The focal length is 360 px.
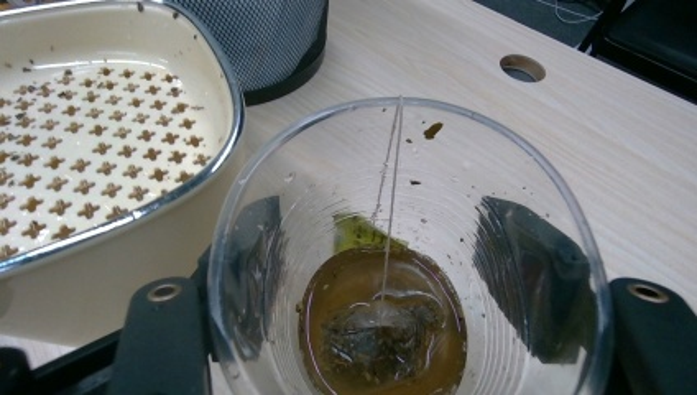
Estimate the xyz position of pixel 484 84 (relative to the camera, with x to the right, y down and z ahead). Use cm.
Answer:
(14.2, -11.7, 37.1)

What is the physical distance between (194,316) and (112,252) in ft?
0.245

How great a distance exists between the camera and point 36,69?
18.1 cm

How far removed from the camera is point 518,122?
1.117 feet

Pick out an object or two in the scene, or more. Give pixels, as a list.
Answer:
- clear plastic cup [406, 247]
- soaked tea bag [378, 326]

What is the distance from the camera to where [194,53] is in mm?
176

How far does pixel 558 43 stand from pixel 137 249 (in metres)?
0.491

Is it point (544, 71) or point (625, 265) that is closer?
point (625, 265)

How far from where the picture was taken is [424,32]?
0.420 meters

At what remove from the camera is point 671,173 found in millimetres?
317

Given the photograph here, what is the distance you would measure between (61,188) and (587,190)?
355 millimetres

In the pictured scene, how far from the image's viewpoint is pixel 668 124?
356 millimetres

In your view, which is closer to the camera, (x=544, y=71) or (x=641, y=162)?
(x=641, y=162)

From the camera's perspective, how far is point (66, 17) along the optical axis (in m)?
0.175

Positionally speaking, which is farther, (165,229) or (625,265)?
(625,265)

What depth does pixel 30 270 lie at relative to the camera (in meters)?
0.104

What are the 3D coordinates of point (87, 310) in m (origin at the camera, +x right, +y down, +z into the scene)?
(-0.097, 0.042, 0.133)

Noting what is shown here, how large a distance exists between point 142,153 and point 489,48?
38.9cm
